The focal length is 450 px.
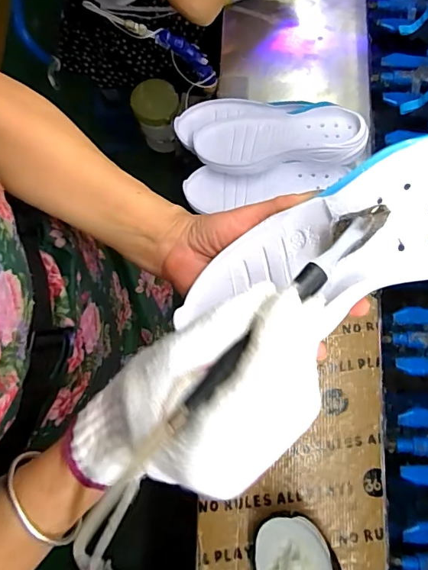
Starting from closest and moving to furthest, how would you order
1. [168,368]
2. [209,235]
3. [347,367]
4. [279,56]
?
[168,368] → [209,235] → [347,367] → [279,56]

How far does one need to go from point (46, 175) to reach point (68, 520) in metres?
0.23

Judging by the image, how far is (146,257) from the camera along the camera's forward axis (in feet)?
1.15

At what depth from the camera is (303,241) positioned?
294 mm

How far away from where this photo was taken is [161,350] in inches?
9.65

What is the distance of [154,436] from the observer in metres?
0.23

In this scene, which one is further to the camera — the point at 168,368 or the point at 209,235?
the point at 209,235

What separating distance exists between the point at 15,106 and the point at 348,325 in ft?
1.53

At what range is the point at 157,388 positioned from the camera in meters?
0.24

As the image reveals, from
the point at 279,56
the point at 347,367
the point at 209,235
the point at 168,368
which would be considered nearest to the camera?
the point at 168,368

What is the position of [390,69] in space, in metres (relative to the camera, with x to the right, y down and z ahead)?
(0.292, -0.358, 0.672)

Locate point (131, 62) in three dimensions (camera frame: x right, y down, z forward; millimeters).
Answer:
(-166, -469, 900)

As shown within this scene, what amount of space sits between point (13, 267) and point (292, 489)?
46.2cm

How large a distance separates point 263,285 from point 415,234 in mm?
94

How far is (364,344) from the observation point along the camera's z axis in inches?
23.60

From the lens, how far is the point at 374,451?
0.58 m

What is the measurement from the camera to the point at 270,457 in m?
0.25

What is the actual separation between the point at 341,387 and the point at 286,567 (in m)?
0.21

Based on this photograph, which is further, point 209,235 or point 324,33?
point 324,33

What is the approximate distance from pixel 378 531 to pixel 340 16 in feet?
2.41

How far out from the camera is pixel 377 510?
1.897ft

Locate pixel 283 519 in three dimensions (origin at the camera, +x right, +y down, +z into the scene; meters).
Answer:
(0.085, 0.261, 0.546)
